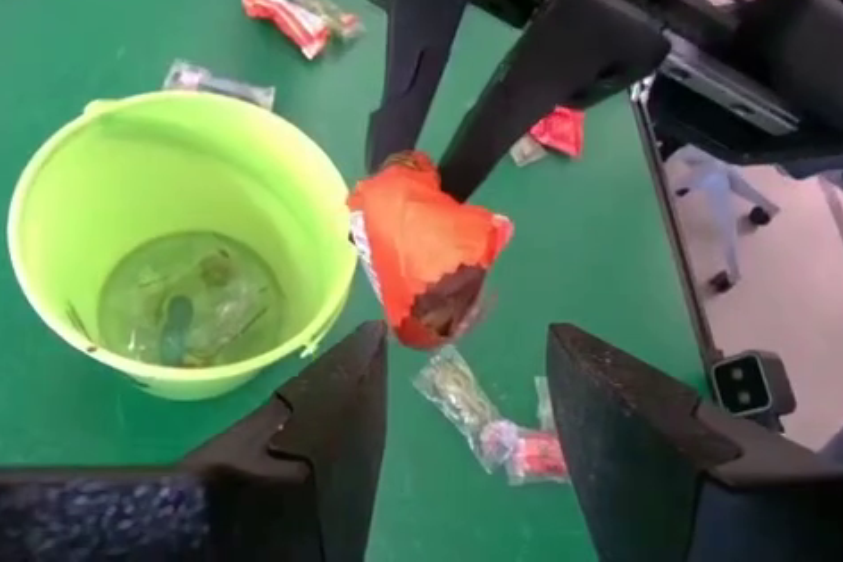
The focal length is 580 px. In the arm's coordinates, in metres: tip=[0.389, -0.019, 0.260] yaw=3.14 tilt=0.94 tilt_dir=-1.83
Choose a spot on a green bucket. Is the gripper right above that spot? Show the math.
Green bucket: at (172, 161)
Where the gripper would land: (282, 512)
Error right in the image ≈ -0.090 m
Error up in the image ≈ 0.165 m
Image right, in the arm's axes = (cos(yaw), sin(yaw)) = (cos(3.14), sin(3.14)) = (-1.000, 0.002)
Image up, in the arm's axes = (-sin(yaw), cos(yaw)) = (-0.002, -1.000)
Move = error right * image right + error up * image up = -0.090 * (-1.000, 0.002) + 0.165 * (-0.002, -1.000) = (0.090, -0.165) m
Goal = tip + move = (0.389, -0.019) + (0.090, -0.165) = (0.479, -0.184) m
Distance to move = sqrt(0.090^2 + (-0.165)^2) = 0.188 m
Lined up (within 0.02 m)? 0.188 >= 0.02, so no
